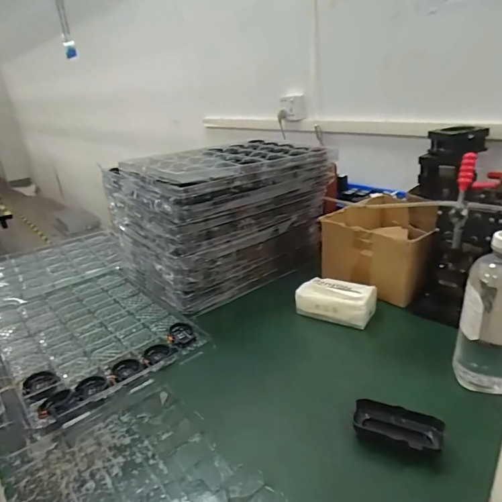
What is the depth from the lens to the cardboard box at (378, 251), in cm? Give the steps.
Edge pixels: (321, 255), (430, 255)
Real span across the view ≈ 25.7 cm
Apparent span = 430 - 321 = 109 px
Focal length ≈ 380 px
Depth = focal length · real span / apparent span = 380 · 25.7 / 109 = 89.6 cm
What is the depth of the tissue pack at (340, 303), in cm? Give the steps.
Edge pixels: (295, 295), (375, 309)
Real span across the view ≈ 16.5 cm
Apparent span = √((375 - 295)² + (309 - 295)²) = 81 px
Depth = focal length · real span / apparent span = 380 · 16.5 / 81 = 77.4 cm
